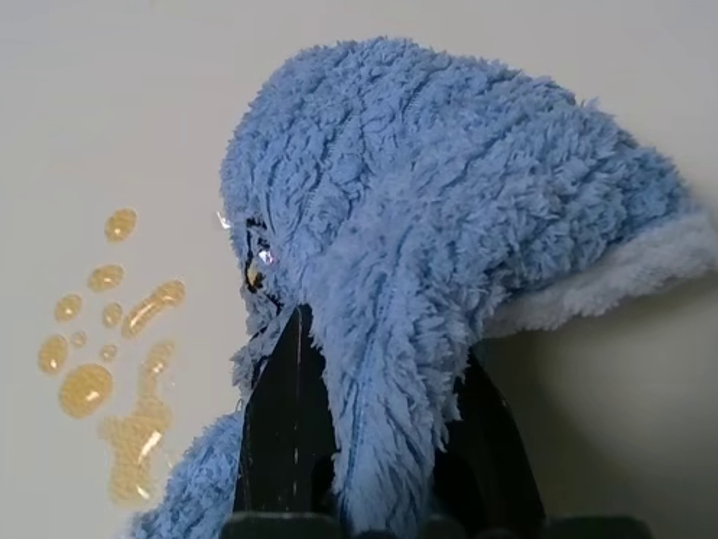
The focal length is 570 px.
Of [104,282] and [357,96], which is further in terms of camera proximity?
[104,282]

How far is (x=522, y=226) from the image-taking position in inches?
3.73

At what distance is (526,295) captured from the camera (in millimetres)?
104

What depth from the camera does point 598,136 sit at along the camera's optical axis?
0.327 feet

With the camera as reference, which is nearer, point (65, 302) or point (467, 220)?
point (467, 220)

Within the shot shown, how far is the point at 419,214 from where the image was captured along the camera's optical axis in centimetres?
9.5

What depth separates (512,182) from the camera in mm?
97

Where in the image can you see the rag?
(442, 283)

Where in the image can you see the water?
[109,356]

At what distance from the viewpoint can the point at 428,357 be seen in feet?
0.27

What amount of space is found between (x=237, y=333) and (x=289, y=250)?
5.4 cm

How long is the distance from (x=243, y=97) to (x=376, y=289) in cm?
11.0

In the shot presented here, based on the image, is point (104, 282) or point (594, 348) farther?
point (104, 282)

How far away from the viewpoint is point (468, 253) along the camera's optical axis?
9.2 cm

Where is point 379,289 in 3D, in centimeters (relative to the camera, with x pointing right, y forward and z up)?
(0.3, 9.0, -0.3)

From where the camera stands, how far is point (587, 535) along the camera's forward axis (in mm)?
64

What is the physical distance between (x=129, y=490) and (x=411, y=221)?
0.370 ft

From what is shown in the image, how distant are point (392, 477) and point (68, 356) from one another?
0.13 metres

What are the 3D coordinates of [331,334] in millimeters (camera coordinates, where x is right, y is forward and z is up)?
(-4, 88, -10)
